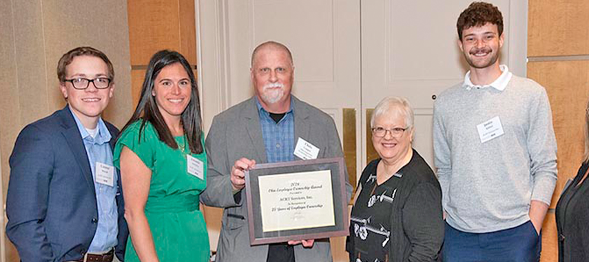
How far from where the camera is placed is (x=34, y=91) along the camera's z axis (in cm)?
338

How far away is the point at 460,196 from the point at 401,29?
6.42ft

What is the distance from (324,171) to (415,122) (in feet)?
6.98

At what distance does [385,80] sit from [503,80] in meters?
1.77

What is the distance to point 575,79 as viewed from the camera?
11.4ft

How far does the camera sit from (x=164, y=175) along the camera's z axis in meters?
2.31

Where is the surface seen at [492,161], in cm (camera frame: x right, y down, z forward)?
(94, 15, 253)

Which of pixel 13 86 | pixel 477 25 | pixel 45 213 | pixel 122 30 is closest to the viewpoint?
pixel 45 213

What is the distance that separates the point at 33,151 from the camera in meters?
2.04

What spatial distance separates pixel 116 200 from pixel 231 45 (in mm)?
2406

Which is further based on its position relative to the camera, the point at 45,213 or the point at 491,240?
the point at 491,240

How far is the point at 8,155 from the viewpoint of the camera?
3.26m

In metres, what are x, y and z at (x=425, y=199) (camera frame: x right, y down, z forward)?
(0.54, 0.28, 2.20)

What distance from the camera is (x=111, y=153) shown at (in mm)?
2377

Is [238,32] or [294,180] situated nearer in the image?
[294,180]

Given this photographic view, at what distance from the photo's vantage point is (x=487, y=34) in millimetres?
2526

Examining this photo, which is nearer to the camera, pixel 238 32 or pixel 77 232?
pixel 77 232

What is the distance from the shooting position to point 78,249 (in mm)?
2173

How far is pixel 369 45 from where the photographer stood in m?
4.29

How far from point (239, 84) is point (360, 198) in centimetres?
242

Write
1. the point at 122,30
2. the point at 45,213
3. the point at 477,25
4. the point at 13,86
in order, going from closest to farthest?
the point at 45,213 < the point at 477,25 < the point at 13,86 < the point at 122,30

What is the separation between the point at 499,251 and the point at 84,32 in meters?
3.02

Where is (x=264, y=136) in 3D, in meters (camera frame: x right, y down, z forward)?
(-0.14, 0.02, 2.54)
